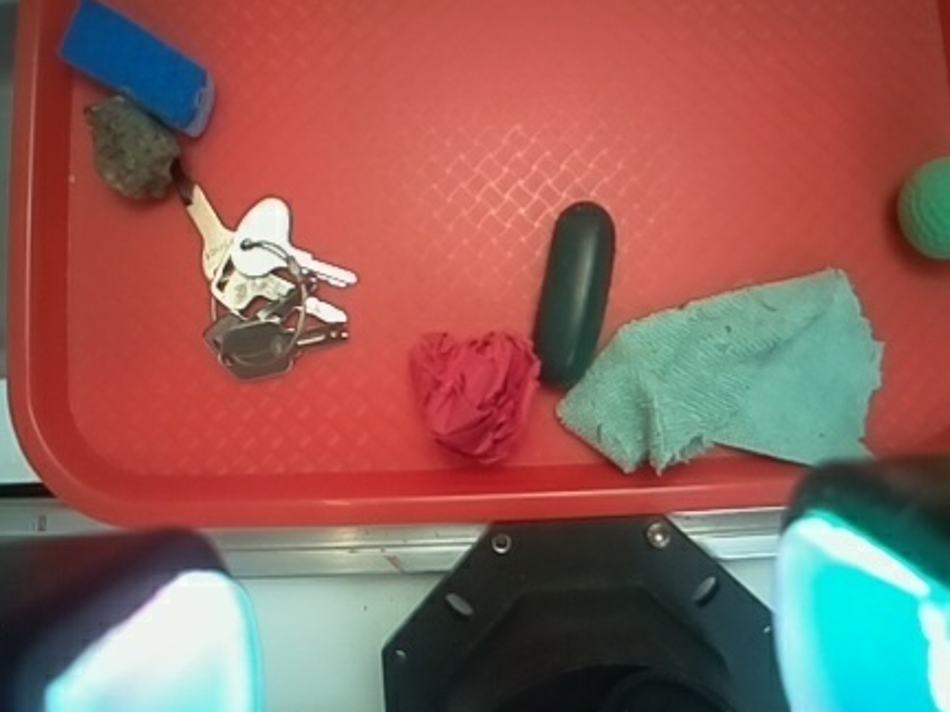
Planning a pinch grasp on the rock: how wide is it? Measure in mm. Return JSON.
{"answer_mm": 33}
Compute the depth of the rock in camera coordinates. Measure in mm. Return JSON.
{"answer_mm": 269}
